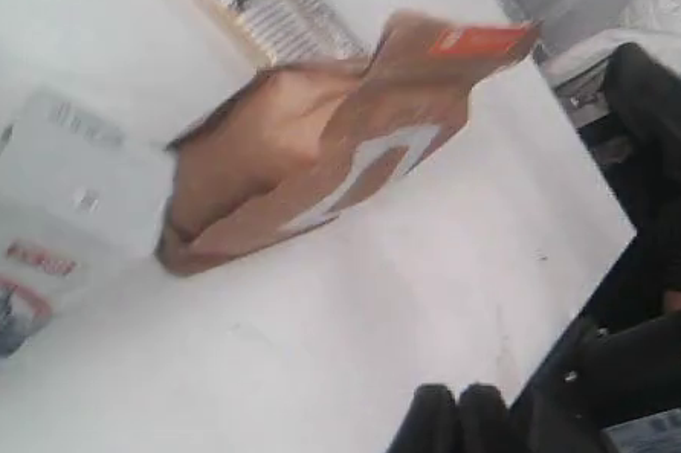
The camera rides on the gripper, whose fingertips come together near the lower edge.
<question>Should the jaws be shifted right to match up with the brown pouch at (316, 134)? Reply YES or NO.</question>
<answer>NO.</answer>
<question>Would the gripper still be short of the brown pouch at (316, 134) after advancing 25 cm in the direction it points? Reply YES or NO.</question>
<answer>NO.</answer>
